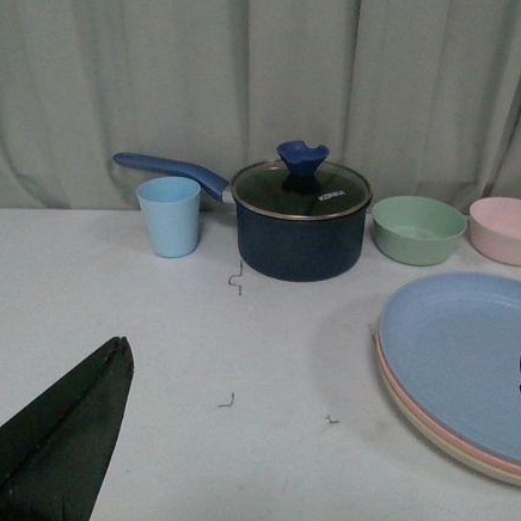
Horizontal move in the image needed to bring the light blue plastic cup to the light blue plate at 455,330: right.
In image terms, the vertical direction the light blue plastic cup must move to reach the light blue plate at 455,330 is down.
